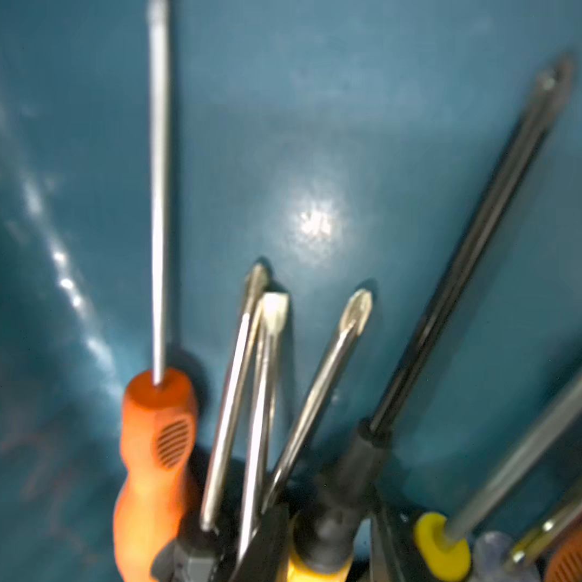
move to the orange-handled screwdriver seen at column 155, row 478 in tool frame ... 4.6 cm left, 0.8 cm up, 0.7 cm forward
